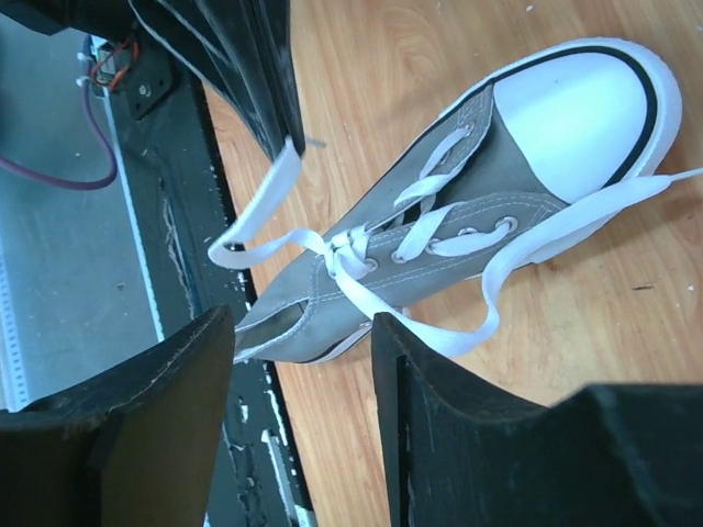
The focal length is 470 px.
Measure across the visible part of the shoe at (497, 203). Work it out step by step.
True size ≈ 20.8 cm
Endpoints: (266, 290), (674, 138)
Size in the image = √((674 - 266)² + (290 - 138)²) = 435 px
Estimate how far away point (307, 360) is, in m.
0.28
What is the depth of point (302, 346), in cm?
27.0
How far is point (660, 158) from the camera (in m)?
0.19
